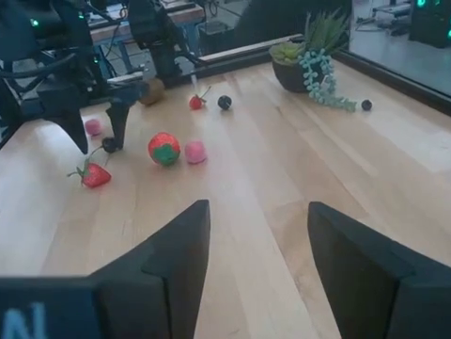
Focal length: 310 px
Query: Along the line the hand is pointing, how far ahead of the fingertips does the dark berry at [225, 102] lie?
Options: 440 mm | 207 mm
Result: 440 mm
